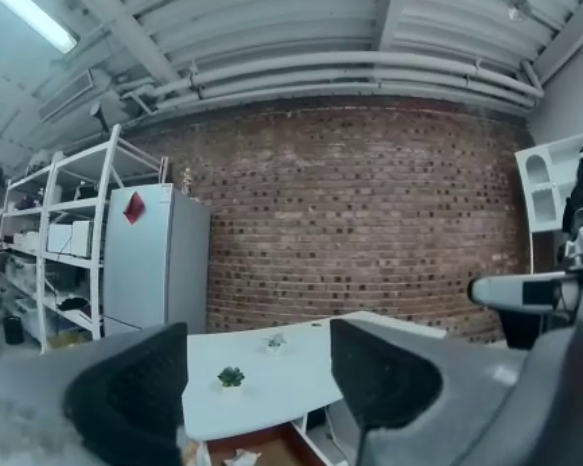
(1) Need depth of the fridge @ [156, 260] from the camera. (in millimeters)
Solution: 930 mm
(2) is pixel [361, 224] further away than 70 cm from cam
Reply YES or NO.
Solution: YES
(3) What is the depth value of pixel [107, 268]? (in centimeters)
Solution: 93.3 cm
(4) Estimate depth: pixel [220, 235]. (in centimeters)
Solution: 151.1 cm
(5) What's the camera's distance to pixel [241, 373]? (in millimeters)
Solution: 518 mm
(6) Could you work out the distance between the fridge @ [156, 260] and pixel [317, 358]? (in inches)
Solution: 35.6 in
